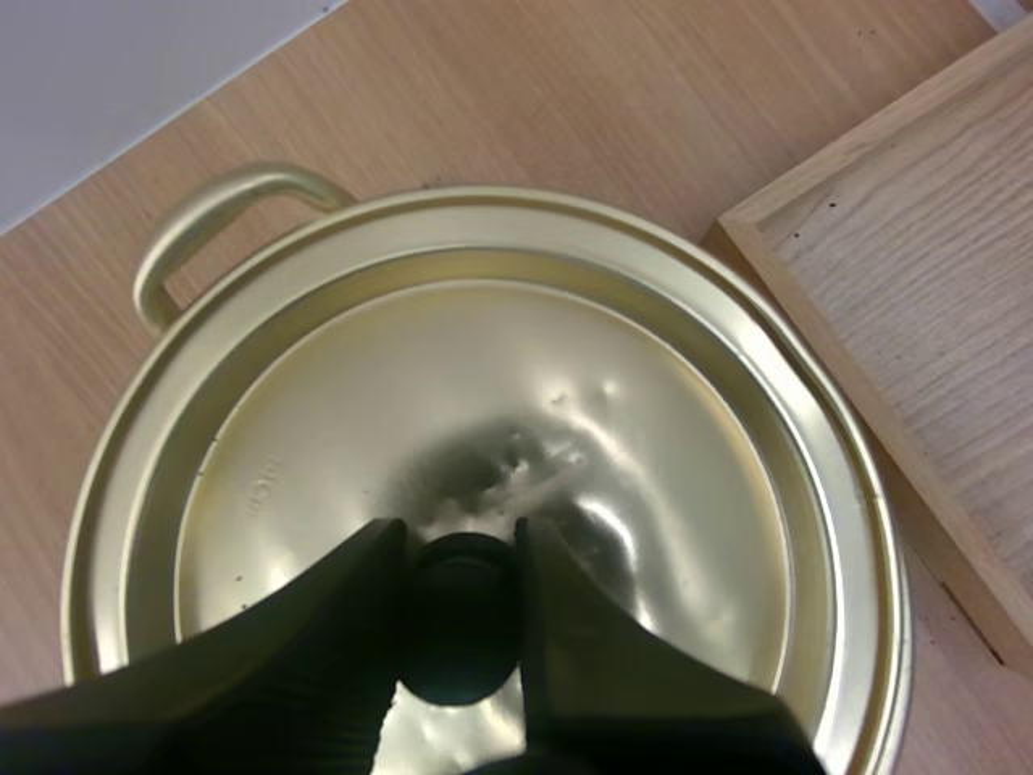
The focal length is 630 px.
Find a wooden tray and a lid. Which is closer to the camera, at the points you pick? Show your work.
Wooden tray: at (891, 242), depth: about 19.7 cm
Lid: at (454, 359), depth: about 14.1 cm
Comparison: 14.1 < 19.7
Closer: lid
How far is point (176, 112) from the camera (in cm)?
22.9
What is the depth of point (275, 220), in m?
0.223
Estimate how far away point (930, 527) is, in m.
0.180
